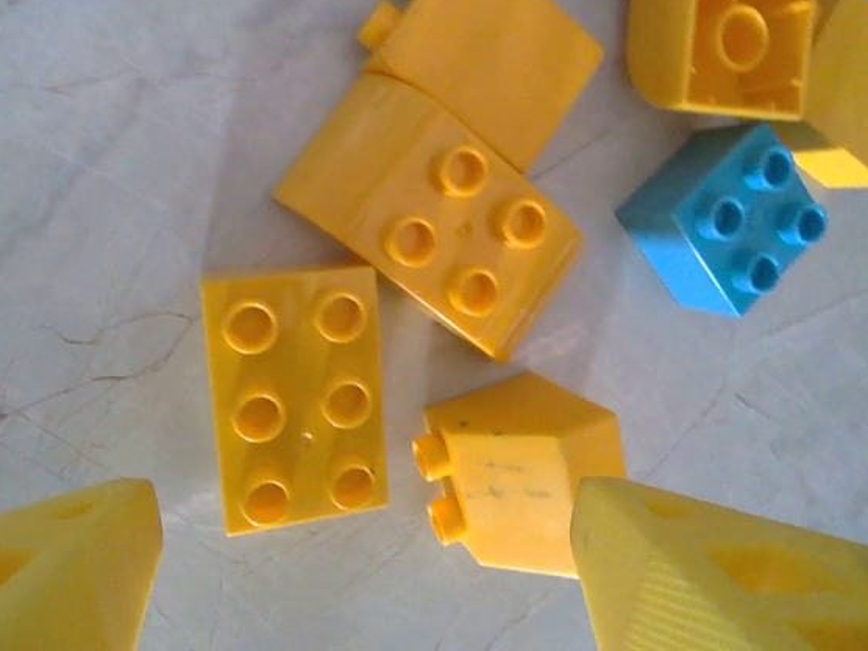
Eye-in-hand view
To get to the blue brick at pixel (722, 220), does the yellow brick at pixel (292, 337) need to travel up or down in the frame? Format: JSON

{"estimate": "up"}

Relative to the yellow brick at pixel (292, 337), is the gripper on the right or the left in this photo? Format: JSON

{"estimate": "right"}

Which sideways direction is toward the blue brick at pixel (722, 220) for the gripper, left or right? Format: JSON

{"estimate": "right"}

